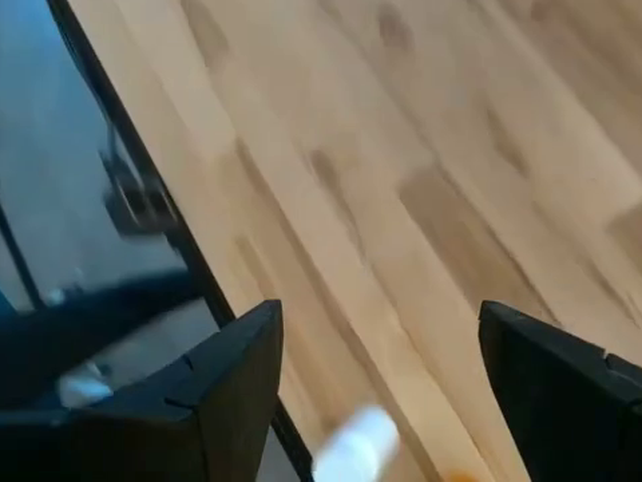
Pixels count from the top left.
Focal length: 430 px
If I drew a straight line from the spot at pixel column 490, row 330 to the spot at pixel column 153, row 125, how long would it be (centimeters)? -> 41.7cm
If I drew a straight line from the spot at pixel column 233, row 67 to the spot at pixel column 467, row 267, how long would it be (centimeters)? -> 26.6cm
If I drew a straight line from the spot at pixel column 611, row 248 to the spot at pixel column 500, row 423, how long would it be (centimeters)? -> 14.0cm
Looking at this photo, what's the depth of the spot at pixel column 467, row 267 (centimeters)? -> 30.3cm
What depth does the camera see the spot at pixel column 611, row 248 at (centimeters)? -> 26.2cm
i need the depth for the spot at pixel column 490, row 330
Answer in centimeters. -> 9.7cm
